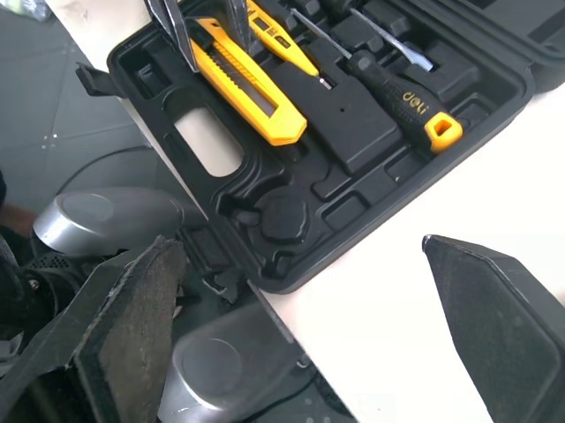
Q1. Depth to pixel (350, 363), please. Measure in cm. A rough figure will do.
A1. 17 cm

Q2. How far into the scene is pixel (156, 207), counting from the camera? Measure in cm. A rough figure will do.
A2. 45 cm

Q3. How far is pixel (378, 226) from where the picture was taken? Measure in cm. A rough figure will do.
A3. 18 cm

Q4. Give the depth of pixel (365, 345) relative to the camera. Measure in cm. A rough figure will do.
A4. 17 cm

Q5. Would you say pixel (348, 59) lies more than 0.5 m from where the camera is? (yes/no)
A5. No

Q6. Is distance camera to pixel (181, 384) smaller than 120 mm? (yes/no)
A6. No

